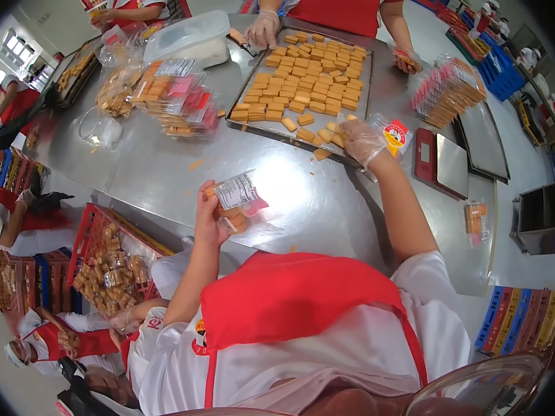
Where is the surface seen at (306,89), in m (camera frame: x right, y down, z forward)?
(0.073, -0.293, 0.465)

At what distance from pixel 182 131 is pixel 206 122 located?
65 millimetres

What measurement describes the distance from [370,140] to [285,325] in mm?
338

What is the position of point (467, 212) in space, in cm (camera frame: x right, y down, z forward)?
(53.6, 1.0, 41.7)

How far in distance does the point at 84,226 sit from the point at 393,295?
1.873 m

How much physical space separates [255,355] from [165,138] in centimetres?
53.0

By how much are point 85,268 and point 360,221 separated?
1.685m

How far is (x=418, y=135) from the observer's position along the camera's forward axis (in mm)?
455

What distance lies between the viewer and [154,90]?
0.295 metres

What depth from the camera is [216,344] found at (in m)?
0.196

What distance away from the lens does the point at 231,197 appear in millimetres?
356

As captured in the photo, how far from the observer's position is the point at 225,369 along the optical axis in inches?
6.59

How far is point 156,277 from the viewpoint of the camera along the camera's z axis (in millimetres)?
783

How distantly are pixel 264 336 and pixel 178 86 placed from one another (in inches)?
16.47

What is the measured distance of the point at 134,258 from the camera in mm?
989

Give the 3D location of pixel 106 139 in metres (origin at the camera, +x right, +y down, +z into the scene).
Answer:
(-0.505, -0.208, 0.456)

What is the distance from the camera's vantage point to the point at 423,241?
317mm

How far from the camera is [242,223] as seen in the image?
0.397 metres
